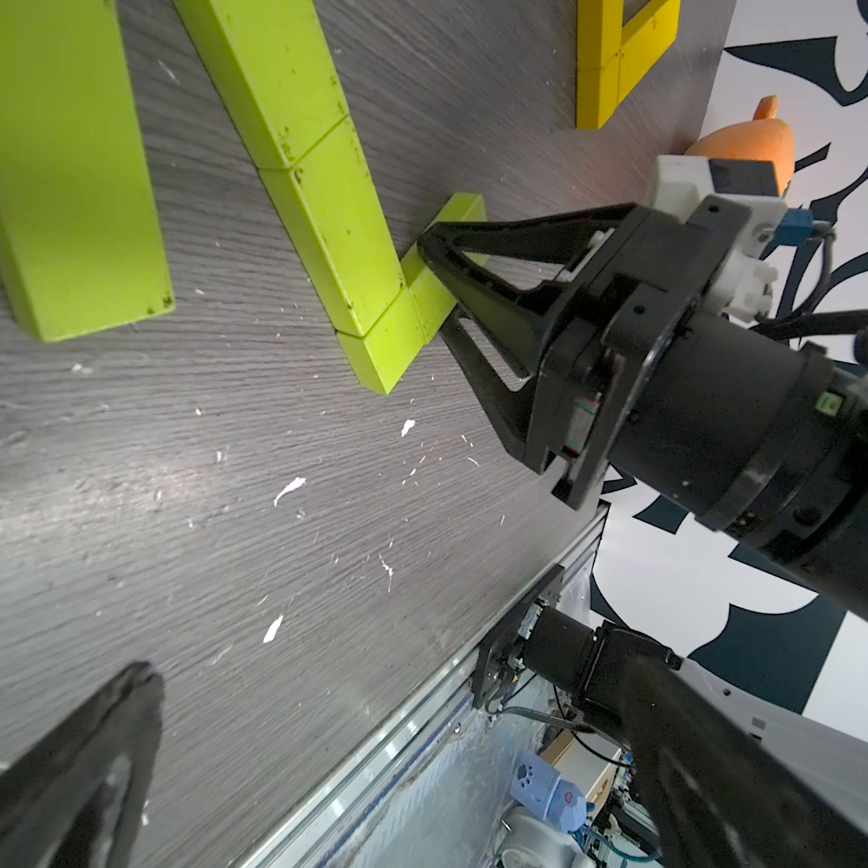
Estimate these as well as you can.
end effector to the wide lime block @ <55, 164> axial (inches): 1.7
fingertip aim correction toward the wide lime block @ <55, 164> (inches; count right and down as positive): [-2.5, -3.4]
